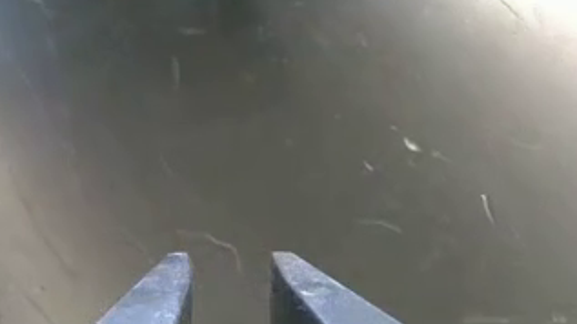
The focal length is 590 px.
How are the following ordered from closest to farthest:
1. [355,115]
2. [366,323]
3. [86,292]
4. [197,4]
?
[366,323] → [86,292] → [355,115] → [197,4]

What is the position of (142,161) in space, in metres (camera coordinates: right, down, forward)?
(-0.056, 0.000, 0.221)

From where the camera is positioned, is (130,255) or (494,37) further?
(494,37)

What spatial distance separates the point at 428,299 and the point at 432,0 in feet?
0.40

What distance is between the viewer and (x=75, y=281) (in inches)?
7.87

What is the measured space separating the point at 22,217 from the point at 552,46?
212mm

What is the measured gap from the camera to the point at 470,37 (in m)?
0.25

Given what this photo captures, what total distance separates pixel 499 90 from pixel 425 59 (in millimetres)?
29

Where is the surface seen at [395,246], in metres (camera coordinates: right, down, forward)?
(0.035, 0.029, 0.208)

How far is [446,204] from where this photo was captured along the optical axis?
21.5 centimetres

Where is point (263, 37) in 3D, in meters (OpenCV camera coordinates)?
(-0.012, -0.051, 0.246)

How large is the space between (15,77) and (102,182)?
2.63 inches

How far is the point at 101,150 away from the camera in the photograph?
8.77 inches

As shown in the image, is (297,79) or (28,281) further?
(297,79)

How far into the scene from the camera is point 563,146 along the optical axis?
22.6 centimetres

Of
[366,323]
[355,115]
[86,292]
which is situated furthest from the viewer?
[355,115]

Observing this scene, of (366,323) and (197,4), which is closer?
(366,323)

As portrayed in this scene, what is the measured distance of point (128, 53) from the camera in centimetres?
24.3

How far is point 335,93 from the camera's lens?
0.23m

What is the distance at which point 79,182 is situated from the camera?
217 millimetres

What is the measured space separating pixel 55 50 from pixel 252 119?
93 mm

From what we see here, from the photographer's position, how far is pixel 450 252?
0.21 metres

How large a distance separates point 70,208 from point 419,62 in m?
0.15
